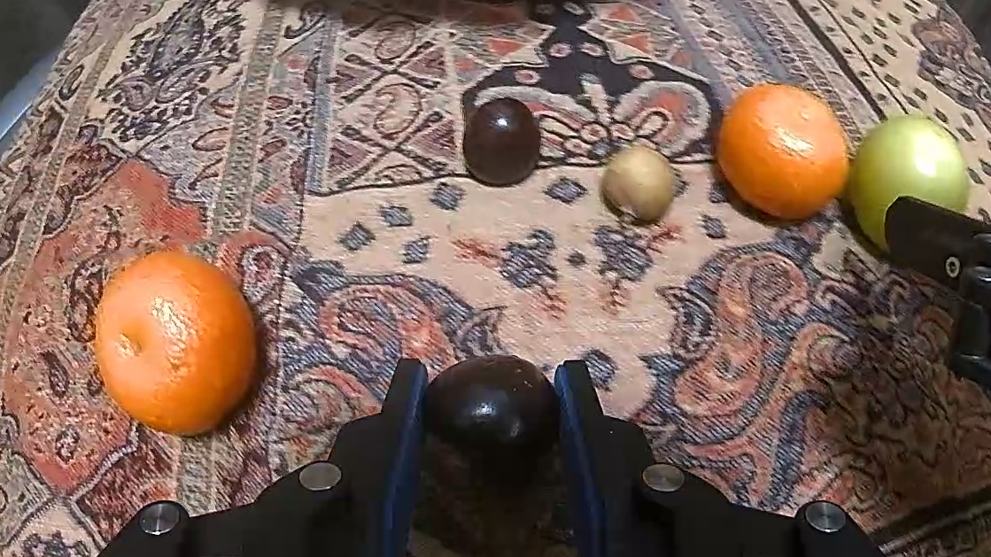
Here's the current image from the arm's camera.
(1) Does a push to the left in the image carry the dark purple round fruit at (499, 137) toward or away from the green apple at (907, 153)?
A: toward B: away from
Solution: B
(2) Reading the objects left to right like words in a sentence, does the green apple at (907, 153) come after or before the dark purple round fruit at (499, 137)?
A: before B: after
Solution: B
